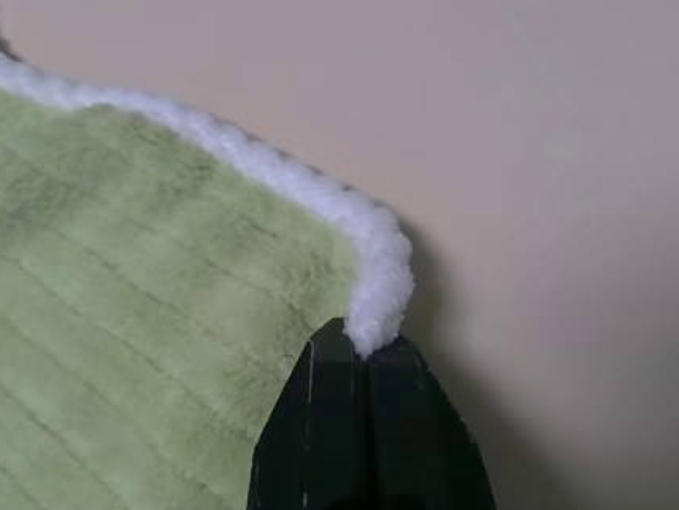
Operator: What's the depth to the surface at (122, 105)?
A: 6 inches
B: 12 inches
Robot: A
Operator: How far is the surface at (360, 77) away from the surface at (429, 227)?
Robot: 2 inches
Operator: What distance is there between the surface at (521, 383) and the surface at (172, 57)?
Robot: 5 inches
